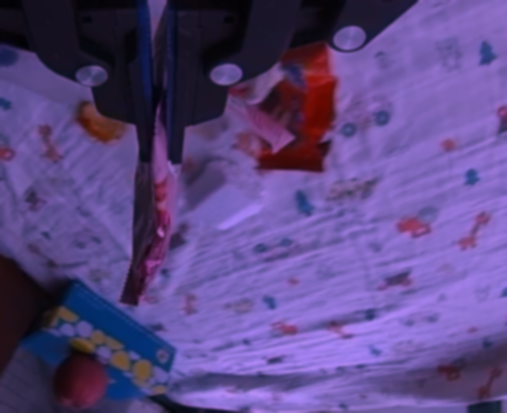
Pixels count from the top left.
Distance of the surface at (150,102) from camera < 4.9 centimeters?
No
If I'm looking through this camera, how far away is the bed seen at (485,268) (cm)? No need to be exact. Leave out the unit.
38
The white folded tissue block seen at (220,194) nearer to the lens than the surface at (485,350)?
Yes
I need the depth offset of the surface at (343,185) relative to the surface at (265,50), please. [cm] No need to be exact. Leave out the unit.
28
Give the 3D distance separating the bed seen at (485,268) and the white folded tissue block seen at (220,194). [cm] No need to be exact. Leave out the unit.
30
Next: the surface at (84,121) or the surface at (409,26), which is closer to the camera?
surface at (409,26)
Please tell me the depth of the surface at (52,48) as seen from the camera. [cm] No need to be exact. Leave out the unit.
7
